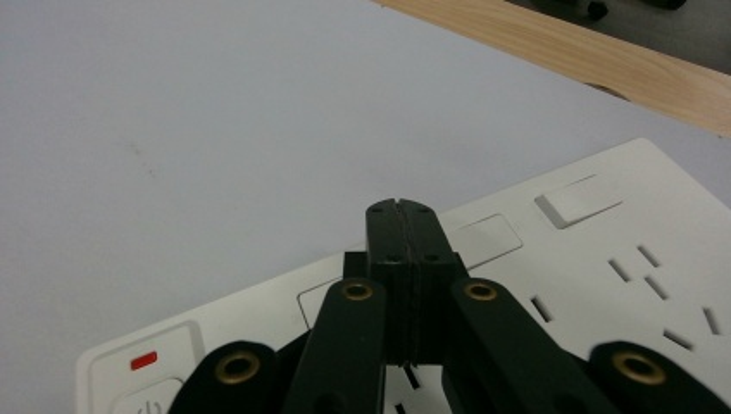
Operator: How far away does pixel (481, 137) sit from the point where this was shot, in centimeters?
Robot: 18.2 cm
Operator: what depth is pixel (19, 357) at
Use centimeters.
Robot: 12.3 cm
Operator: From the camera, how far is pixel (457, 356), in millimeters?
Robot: 70 mm
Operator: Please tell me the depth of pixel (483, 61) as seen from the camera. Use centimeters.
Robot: 21.6 cm
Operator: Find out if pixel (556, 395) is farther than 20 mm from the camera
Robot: Yes
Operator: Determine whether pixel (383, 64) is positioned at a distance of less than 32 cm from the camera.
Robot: Yes
